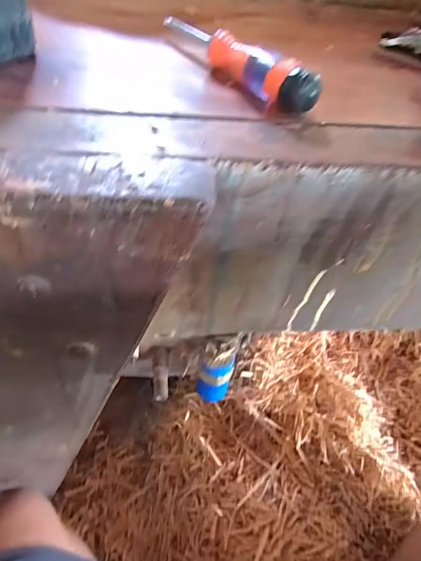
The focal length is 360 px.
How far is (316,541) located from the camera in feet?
1.77

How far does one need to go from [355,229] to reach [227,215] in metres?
0.10

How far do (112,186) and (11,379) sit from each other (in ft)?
0.69

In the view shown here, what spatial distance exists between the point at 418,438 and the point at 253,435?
30.3 cm

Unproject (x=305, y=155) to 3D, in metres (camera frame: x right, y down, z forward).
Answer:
(0.062, -0.081, 0.236)

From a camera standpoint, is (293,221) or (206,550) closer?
(293,221)

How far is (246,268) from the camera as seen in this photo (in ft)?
1.01

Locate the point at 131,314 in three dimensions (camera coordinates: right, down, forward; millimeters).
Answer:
(-57, 24, 261)

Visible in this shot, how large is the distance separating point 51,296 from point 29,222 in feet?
0.20

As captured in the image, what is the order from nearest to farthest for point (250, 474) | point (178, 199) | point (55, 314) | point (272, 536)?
point (178, 199) → point (55, 314) → point (272, 536) → point (250, 474)

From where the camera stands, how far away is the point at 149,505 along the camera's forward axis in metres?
0.62

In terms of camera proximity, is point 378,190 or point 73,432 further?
point 73,432

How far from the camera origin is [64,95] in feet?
0.85

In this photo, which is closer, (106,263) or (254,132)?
(106,263)

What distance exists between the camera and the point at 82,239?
20.6 cm

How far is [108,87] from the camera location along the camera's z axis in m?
0.27

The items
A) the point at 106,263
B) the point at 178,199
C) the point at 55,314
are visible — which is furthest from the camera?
the point at 55,314

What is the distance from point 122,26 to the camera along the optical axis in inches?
15.04

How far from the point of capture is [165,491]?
2.048 ft

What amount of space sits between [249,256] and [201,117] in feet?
0.37

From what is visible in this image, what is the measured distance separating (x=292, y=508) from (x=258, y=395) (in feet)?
0.56

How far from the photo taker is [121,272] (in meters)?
0.23

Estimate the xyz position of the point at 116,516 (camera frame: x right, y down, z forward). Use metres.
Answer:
(-0.159, 0.399, 0.610)
